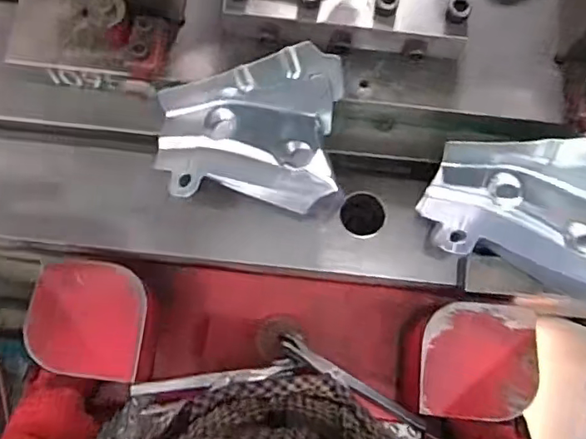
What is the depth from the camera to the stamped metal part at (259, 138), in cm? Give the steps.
Edge pixels: (156, 95), (343, 95)
True size across the line of sight ≈ 19.7 cm
Size in the image = 343 - 156 = 187 px
Focal length ≈ 530 px
Depth = focal length × true size / size in the image = 530 × 19.7 / 187 = 55.8 cm
